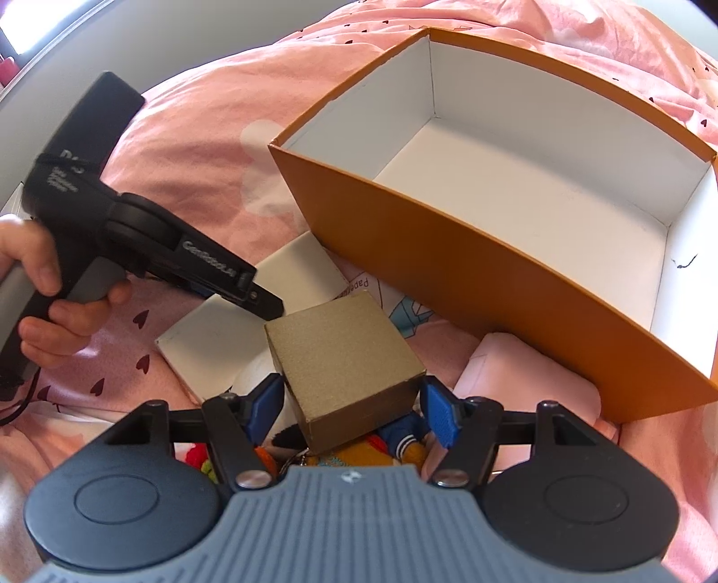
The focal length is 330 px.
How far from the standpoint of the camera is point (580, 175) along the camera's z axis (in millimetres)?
271

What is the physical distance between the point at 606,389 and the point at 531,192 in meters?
0.198

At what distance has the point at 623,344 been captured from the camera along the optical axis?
0.385 ft

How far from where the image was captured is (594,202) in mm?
256

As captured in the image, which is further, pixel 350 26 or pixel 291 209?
pixel 350 26

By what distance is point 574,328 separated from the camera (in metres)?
0.138

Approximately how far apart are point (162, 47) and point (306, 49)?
43.33 inches

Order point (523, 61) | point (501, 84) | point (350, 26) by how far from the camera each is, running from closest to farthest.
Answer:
point (523, 61) < point (501, 84) < point (350, 26)

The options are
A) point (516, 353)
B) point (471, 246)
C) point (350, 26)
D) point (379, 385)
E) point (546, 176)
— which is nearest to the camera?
point (379, 385)

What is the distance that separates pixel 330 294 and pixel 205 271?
12.0 centimetres

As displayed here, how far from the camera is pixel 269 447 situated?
175 millimetres

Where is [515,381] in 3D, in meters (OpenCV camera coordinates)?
(0.090, 0.045, 0.170)

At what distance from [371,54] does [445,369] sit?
1.217 feet

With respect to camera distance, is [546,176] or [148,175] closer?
[148,175]

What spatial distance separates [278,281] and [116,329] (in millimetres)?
133

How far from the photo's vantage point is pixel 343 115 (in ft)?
0.761

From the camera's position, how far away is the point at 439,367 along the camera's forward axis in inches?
9.23

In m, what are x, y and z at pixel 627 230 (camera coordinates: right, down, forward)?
(0.259, -0.068, 0.236)

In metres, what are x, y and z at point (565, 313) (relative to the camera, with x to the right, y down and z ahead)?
(0.098, 0.005, 0.135)

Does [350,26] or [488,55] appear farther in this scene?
[350,26]

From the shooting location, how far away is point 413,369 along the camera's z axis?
13.1 cm

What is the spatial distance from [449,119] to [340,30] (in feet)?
0.933

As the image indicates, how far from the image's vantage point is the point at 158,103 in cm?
24.4
